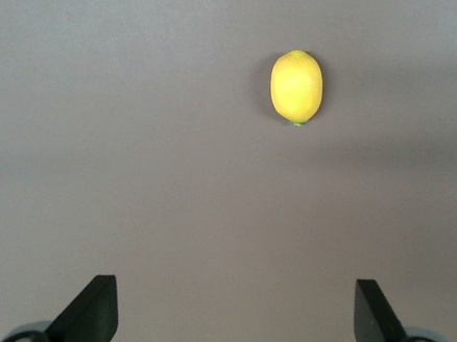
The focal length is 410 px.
Quick check: the lemon wider than 13 cm?
[A] No [B] Yes
A

The lemon — how long is it?
[A] 38.9 cm [B] 8.8 cm [C] 18.5 cm
B

distance camera the lemon
[A] 14.0 cm [B] 25.4 cm [C] 46.4 cm [D] 84.6 cm
C

